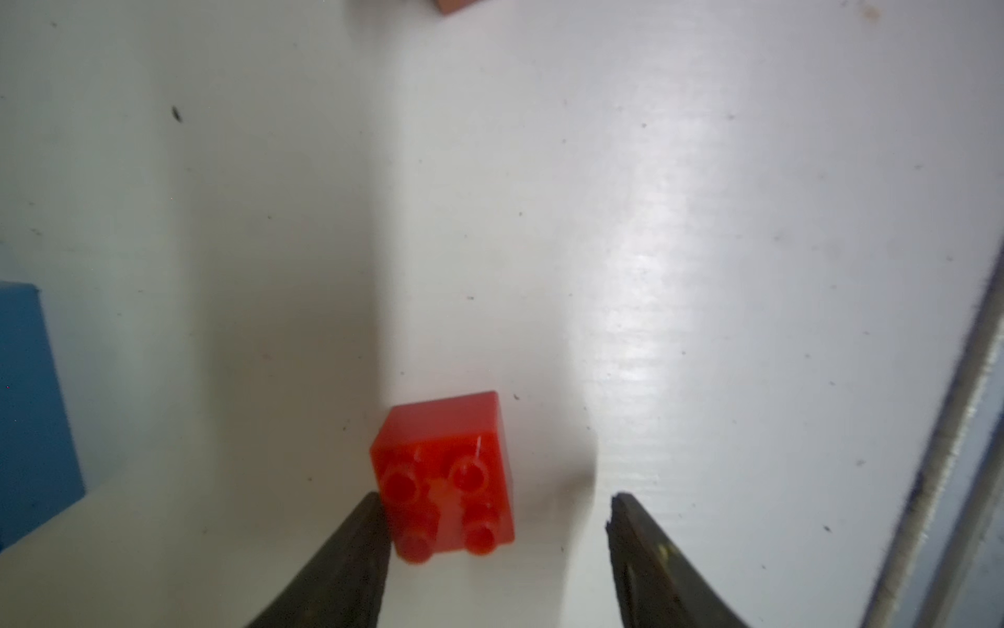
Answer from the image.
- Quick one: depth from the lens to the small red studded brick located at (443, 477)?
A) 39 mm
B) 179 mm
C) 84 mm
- C) 84 mm
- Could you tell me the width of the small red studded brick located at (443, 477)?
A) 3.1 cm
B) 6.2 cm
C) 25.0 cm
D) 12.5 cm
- A) 3.1 cm
